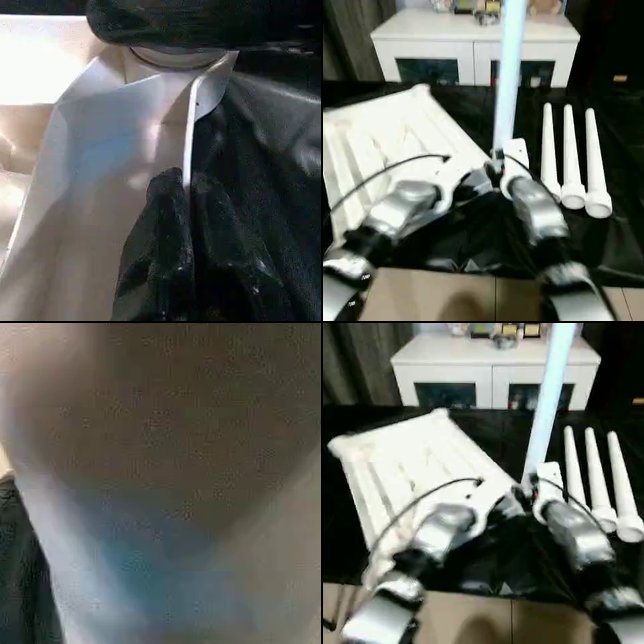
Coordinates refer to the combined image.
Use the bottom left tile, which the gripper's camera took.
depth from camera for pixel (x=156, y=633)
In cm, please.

7.0cm.

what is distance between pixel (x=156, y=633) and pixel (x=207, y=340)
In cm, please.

4.4cm.

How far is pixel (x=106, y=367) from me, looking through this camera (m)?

0.044m.

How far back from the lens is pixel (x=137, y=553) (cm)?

6.0cm.

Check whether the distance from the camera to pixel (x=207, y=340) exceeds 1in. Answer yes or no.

Yes.

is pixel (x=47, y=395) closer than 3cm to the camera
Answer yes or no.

No.

